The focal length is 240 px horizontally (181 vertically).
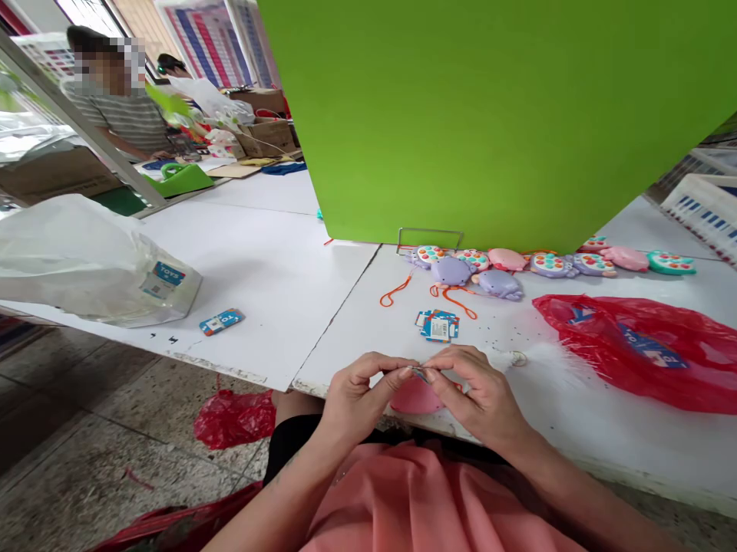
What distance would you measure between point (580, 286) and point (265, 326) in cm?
64.6

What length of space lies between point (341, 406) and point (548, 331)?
390mm

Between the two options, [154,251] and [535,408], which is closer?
[535,408]

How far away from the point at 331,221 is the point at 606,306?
0.58 m

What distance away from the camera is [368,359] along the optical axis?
9.99 inches

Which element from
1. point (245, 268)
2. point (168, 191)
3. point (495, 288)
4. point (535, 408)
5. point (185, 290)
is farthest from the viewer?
point (168, 191)

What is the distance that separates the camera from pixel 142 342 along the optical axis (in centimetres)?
45.3

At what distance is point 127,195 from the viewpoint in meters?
1.09

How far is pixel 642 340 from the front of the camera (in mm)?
380

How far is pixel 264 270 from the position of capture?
1.947 feet

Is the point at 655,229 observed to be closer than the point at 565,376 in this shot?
No

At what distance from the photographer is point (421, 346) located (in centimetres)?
39.4

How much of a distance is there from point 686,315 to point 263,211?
1.04 m

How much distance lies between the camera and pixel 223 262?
2.046 ft

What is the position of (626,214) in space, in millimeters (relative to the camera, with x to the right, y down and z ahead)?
(792, -251, 690)

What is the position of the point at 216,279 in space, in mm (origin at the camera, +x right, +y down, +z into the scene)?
(-352, 9, 573)

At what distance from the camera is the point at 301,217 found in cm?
80.5

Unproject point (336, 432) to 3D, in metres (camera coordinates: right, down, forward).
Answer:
(-0.028, 0.187, 0.218)

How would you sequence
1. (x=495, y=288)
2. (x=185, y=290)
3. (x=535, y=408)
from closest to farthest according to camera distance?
(x=535, y=408) < (x=495, y=288) < (x=185, y=290)

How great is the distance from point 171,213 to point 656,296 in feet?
4.39

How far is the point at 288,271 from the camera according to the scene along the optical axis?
58.7cm

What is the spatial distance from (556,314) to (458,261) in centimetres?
22.1

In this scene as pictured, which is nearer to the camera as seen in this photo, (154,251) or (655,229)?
(154,251)
